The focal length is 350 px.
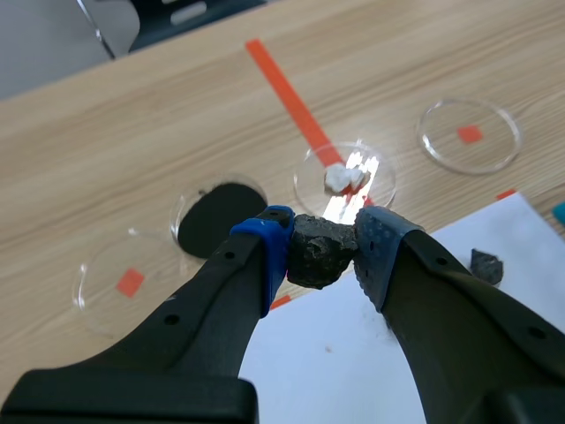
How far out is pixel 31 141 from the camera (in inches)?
15.11

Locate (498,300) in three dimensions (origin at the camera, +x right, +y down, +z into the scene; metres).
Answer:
(0.046, 0.018, 0.075)

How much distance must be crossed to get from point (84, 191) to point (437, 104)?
367mm

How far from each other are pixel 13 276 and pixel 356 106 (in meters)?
0.362

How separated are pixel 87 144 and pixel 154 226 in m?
0.142

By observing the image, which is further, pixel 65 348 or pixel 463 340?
pixel 65 348

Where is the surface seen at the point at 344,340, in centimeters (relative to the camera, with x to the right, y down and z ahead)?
(4.3, 8.9, 25.2)

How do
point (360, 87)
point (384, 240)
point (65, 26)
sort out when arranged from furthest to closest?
1. point (65, 26)
2. point (360, 87)
3. point (384, 240)

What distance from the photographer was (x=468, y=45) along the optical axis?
391 mm

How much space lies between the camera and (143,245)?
30.7 centimetres

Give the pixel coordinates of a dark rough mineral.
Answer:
(318,253)

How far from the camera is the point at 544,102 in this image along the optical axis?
1.122ft

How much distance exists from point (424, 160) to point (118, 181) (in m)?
0.297

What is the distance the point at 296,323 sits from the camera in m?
0.262

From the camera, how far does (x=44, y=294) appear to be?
0.293 m

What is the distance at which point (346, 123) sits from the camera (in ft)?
1.158

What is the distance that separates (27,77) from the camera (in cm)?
85.9

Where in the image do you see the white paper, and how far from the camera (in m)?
[353, 353], 0.248 m

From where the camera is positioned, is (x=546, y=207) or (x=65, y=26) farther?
(x=65, y=26)
